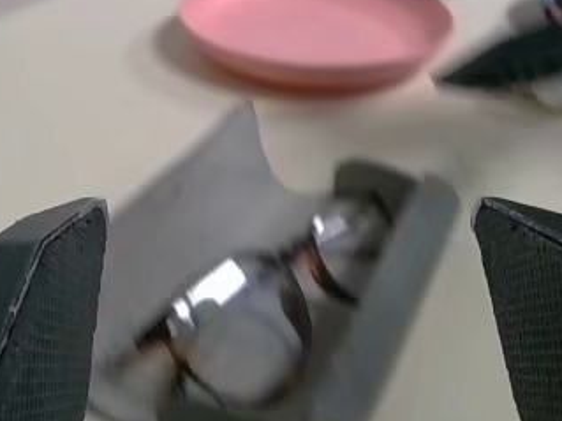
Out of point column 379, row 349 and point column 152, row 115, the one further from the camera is point column 152, row 115.
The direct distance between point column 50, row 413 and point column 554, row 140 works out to 38.0 centimetres.
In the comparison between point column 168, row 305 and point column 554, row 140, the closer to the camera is point column 168, row 305.
